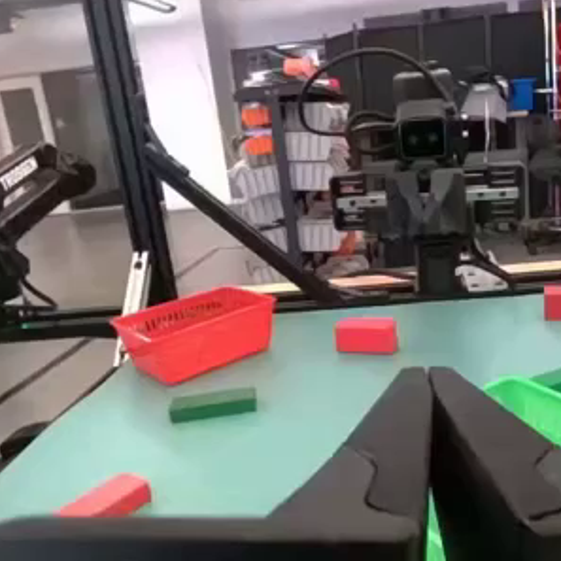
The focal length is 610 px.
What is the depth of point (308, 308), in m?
0.761
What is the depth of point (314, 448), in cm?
46.9
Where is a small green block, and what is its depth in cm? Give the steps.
Position in the image: (214, 405)
Edge pixels: (171, 411), (255, 397)
Span in the image = sqrt((255 - 171)^2 + (411 - 397)^2) = 85 px
Actual span: about 7.3 cm
Distance = focal length * actual span / span in the image = 610 * 7.3 / 85 = 52.4 cm
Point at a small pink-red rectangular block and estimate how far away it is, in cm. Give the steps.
Position in the image: (365, 333)
Edge pixels: (335, 335), (395, 335)
Span in the image = 395 - 335 = 60 px
Actual span: about 6.4 cm
Distance = focal length * actual span / span in the image = 610 * 6.4 / 60 = 65.1 cm
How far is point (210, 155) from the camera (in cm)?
456.5
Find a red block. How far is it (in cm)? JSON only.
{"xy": [121, 493], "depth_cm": 41.3}
